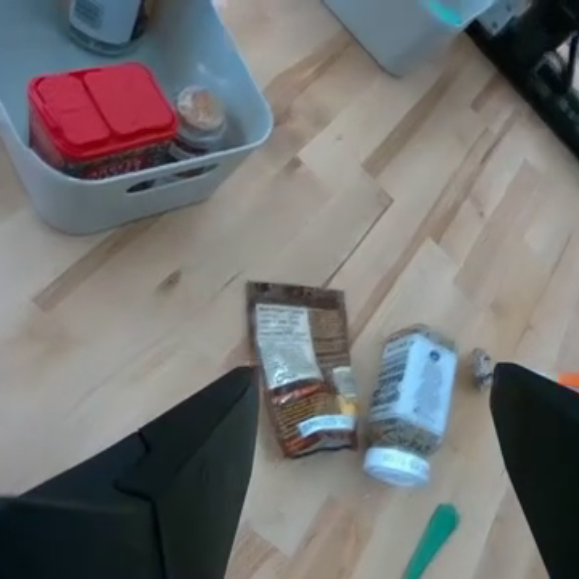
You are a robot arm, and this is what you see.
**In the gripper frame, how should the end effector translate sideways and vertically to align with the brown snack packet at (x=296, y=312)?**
Left by 4 centimeters / down by 9 centimeters

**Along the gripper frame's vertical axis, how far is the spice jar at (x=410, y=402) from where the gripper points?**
Down by 13 centimeters

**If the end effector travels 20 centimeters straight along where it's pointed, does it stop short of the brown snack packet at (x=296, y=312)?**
Yep

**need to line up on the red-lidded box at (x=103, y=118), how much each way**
Left by 13 centimeters / up by 5 centimeters

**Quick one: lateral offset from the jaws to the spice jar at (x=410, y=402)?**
Right by 4 centimeters

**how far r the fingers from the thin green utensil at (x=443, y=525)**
Approx. 32 centimeters

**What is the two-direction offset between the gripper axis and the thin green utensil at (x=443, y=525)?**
Right by 7 centimeters / down by 24 centimeters

